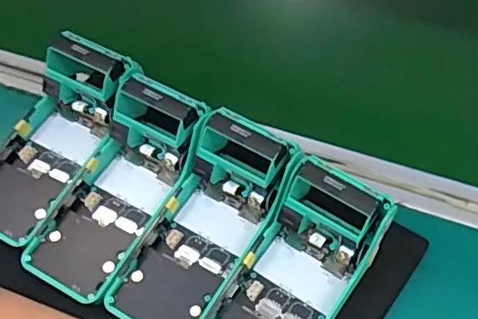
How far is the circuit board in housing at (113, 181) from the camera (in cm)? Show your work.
Edge pixels: (176, 91), (58, 290)
True size ≈ 18.6 cm
Size in pixels = √((176 − 58)² + (290 − 91)²) = 231 px
Focal length ≈ 530 px
Depth = focal length × true size ÷ size in pixels = 530 × 18.6 ÷ 231 = 42.7 cm
